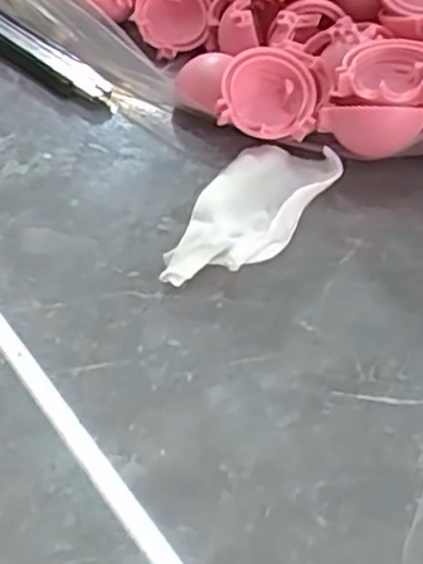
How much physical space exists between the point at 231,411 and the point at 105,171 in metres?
0.09

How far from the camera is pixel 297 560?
17.1 centimetres

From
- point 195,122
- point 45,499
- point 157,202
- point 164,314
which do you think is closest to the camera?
point 45,499

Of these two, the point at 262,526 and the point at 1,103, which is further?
the point at 1,103

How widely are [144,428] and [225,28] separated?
14.4 centimetres

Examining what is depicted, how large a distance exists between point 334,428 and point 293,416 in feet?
0.03

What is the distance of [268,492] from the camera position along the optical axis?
181 millimetres

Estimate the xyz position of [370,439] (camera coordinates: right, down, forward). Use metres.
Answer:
(0.038, 0.037, 0.192)

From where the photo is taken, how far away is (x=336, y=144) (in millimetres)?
243

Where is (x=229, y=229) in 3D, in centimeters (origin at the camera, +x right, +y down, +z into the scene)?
(0.5, -1.5, 21.9)

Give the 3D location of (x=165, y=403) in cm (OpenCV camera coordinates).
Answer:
(-1.1, 2.9, 19.3)

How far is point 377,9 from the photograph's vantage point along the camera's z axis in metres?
0.26

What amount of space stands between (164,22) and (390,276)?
0.13 metres

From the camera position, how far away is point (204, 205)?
0.23 metres

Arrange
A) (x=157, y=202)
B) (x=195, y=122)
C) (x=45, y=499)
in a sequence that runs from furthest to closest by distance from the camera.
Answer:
(x=195, y=122) → (x=157, y=202) → (x=45, y=499)

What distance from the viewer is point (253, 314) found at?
8.44 inches

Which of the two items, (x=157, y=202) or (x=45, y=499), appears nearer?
(x=45, y=499)

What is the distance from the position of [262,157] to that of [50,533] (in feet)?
0.42

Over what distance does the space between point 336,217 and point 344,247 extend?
0.01m

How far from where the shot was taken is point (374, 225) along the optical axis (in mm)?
240

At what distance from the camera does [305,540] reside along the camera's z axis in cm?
17.4

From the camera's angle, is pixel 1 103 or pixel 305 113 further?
pixel 1 103

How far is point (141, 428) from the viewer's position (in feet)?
0.61
